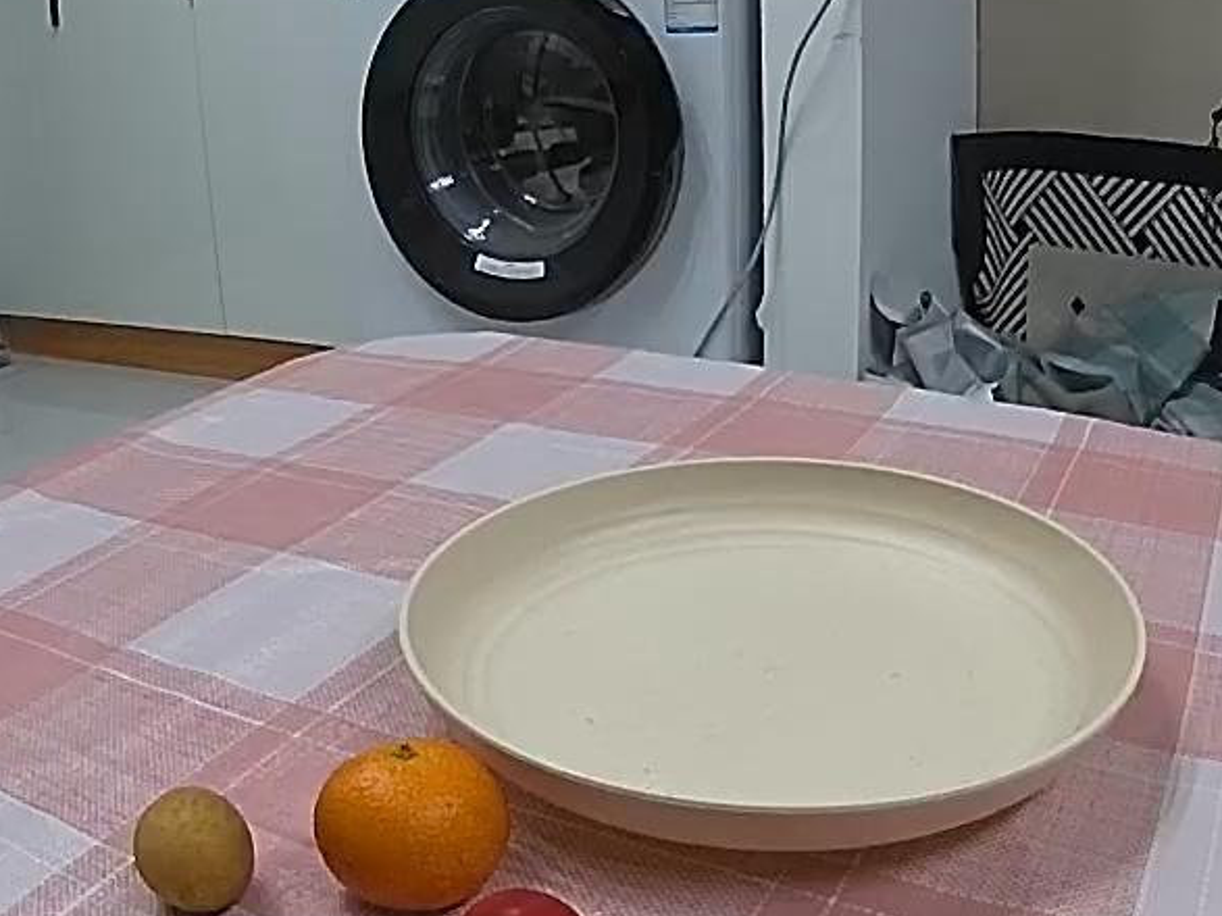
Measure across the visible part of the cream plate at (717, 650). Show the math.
True span ≈ 18.2 cm
Edge pixels: (406, 655), (1143, 655)
Span in pixels = 1143 − 406 = 737 px
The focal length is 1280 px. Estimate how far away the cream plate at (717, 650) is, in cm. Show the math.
Distance from the camera = focal length × true span / span in pixels = 1280 × 18.2 / 737 = 31.6 cm
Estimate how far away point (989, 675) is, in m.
0.32
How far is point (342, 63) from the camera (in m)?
1.46
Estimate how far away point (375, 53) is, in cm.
135.9
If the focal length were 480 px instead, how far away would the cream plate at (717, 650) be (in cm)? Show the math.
Distance from the camera = focal length × true span / span in pixels = 480 × 18.2 / 737 = 11.9 cm
